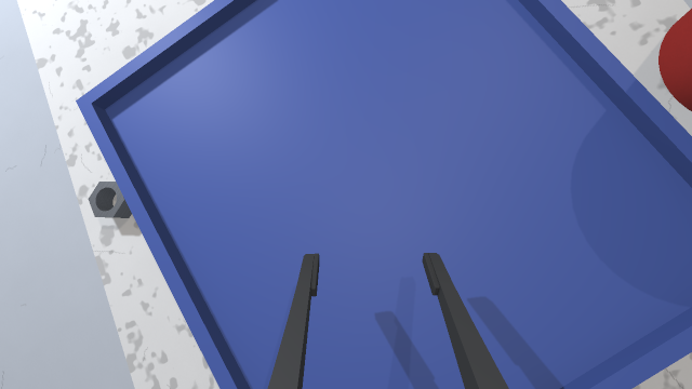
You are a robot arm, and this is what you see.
The picture puts the surface at (230, 150) at a depth of 6.3in.
In this photo, of the surface at (319, 186) and the surface at (76, 64), the more distant one is the surface at (76, 64).
The camera is separated from the nut seen at (106, 200) by 6.5in.
How much farther the surface at (182, 4) is than the tray seen at (400, 177) from the camera: 1.3in.
